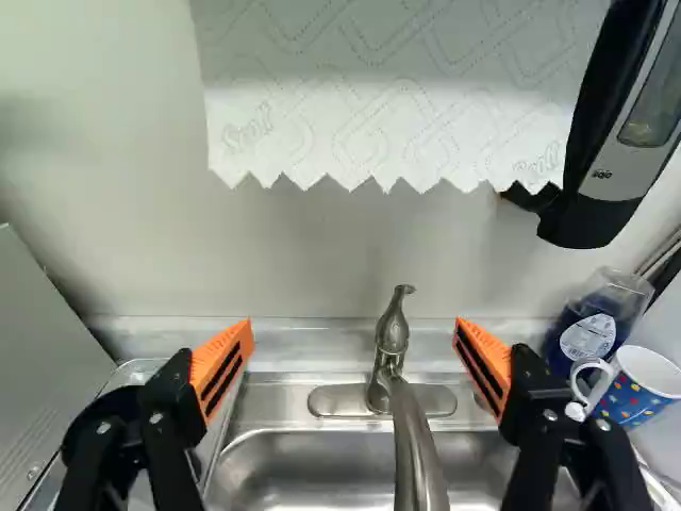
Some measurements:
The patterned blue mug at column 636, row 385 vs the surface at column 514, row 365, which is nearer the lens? the surface at column 514, row 365
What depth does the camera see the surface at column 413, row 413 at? Depth: 0.237 m.
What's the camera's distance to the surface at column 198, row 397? Looks like 0.118 m.
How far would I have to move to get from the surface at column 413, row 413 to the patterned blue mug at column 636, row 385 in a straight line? 0.361 m or so.
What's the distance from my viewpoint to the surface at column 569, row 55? Looks like 0.126 m.
